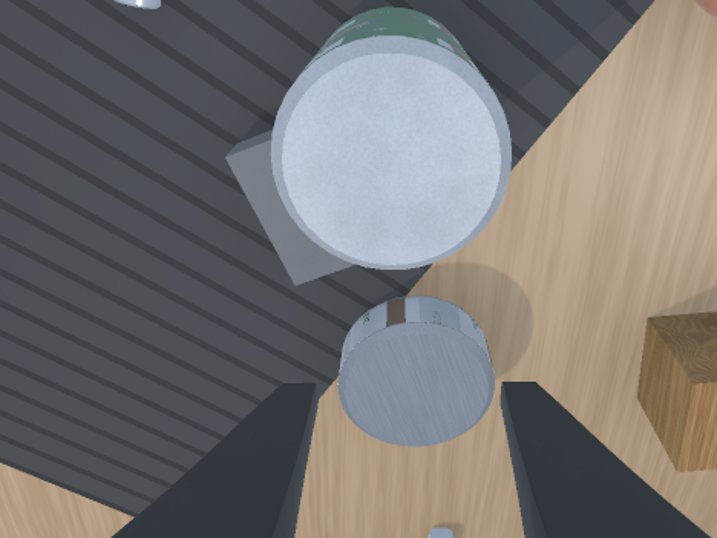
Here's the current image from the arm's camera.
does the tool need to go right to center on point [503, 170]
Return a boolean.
true
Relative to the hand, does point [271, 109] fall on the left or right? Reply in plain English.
Horizontally, point [271, 109] is offset from the gripper to the left.
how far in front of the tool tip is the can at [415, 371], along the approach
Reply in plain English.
Projected onto the approach axis, the distance from the fingertips to the can at [415, 371] comes to 7.2 inches.
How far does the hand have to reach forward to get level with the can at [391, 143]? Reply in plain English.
Counting only the direction the gripper points, the can at [391, 143] is ahead of the jaw tips by 4.1 inches.
